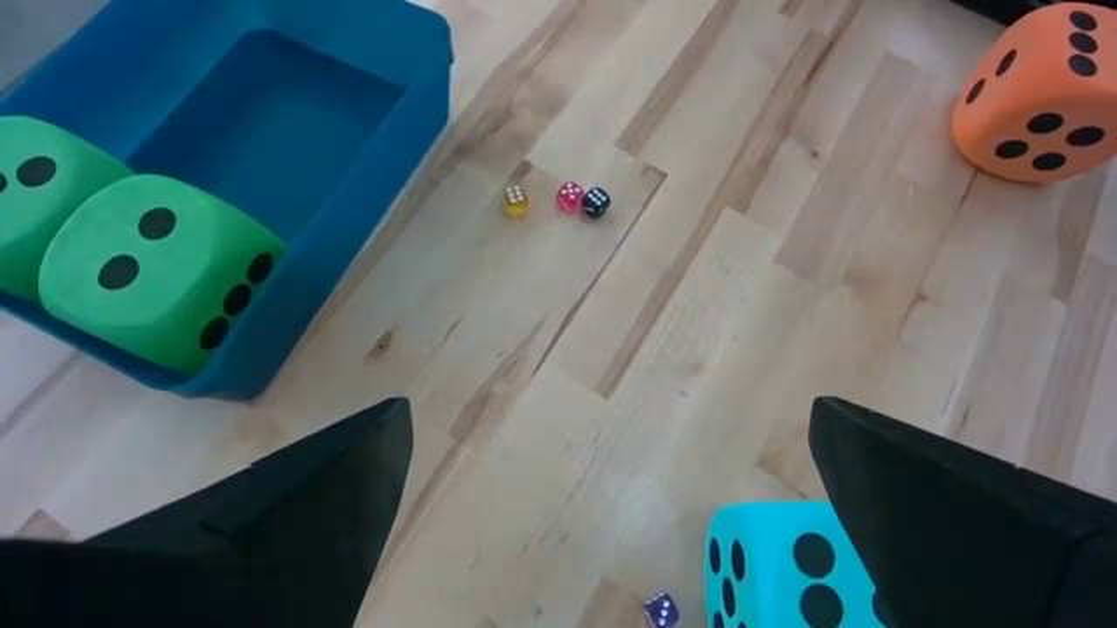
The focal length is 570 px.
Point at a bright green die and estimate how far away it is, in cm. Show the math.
Position in the image: (161, 259)
Edge pixels: (119, 343), (196, 189)
Apparent size = sqrt((196 - 119)^2 + (343 - 189)^2) = 172 px
True size ≈ 7.8 cm
Distance = focal length * true size / apparent size = 570 * 7.8 / 172 = 25.8 cm
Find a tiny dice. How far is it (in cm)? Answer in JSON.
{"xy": [517, 203], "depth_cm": 35.8}
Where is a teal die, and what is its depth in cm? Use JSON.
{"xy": [786, 576], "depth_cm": 22.2}
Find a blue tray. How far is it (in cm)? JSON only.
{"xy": [266, 98], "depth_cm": 38.5}
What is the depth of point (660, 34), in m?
0.427
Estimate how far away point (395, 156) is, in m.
0.333
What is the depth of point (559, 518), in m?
0.301
